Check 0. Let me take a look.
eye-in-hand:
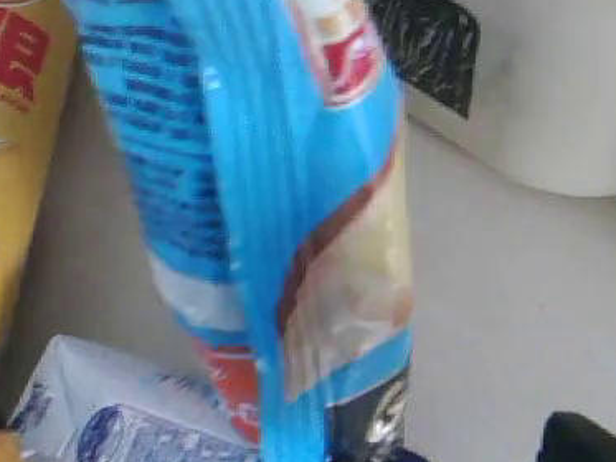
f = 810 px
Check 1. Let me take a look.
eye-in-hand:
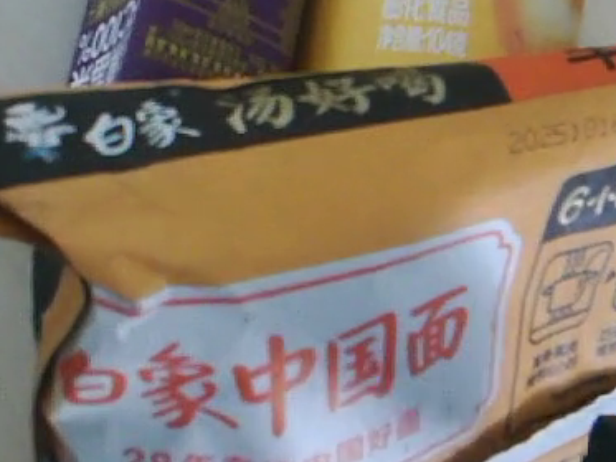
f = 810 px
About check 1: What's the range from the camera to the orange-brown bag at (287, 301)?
About 9.8 cm
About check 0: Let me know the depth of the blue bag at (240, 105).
About 11.2 cm
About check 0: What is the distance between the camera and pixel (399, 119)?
About 12.4 cm
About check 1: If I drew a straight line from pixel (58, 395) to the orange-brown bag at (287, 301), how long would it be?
About 3.2 cm
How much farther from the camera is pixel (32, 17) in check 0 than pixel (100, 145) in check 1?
16.6 cm
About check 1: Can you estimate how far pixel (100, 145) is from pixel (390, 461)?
About 6.1 cm
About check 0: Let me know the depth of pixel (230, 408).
About 16.6 cm
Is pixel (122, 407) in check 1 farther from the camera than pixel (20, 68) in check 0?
No
